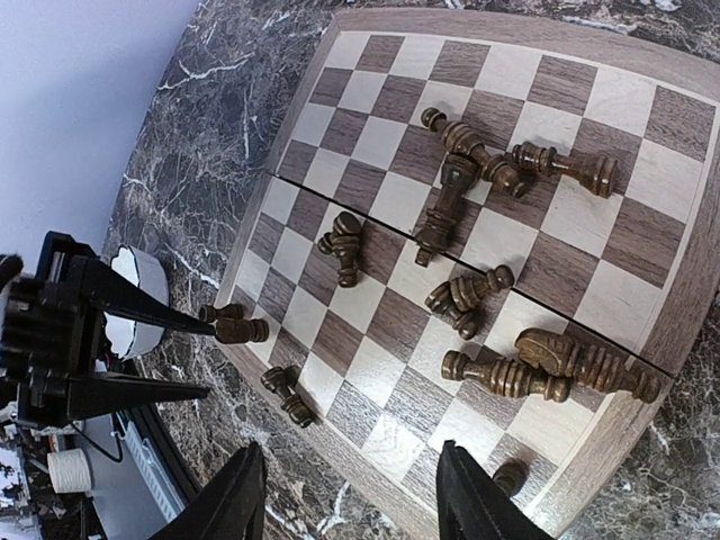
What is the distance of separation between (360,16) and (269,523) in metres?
0.413

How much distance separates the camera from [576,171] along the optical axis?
5.46 inches

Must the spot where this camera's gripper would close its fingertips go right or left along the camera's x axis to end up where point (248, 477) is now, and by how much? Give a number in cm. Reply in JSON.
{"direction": "left", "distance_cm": 2.5}

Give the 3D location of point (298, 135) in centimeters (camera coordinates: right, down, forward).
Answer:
(-3.6, -9.6, 26.3)

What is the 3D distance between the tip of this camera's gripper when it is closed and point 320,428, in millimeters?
140

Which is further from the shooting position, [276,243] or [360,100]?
[276,243]

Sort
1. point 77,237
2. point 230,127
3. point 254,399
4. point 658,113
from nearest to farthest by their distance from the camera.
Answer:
1. point 658,113
2. point 254,399
3. point 230,127
4. point 77,237

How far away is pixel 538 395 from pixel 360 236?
0.127 meters

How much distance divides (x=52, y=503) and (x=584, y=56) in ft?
12.807

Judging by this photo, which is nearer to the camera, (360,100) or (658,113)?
(658,113)

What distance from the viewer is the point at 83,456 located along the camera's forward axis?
63.0 centimetres

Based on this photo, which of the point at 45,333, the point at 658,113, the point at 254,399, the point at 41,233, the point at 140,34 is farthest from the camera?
the point at 41,233

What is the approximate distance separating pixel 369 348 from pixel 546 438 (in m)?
0.104

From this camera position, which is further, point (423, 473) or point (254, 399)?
point (254, 399)

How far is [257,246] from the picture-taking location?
0.276 metres

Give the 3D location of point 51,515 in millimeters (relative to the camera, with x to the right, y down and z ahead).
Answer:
(-2485, 2048, 2088)

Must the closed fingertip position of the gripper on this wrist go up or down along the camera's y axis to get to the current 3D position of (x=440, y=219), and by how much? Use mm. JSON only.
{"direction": "up", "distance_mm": 75}

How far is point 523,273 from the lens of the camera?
161 mm

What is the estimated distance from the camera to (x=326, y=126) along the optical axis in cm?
24.7

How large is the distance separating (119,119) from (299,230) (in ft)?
1.729

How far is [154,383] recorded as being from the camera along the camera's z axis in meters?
0.177

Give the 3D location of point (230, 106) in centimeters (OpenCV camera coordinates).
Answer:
(-12.8, -17.7, 37.8)

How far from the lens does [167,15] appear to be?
0.508 metres

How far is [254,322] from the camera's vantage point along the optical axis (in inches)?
10.07

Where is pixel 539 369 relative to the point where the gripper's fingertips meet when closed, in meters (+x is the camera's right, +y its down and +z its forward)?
(0.079, -0.011, 0.051)

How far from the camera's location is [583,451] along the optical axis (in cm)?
13.3

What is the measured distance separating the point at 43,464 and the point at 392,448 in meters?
3.864
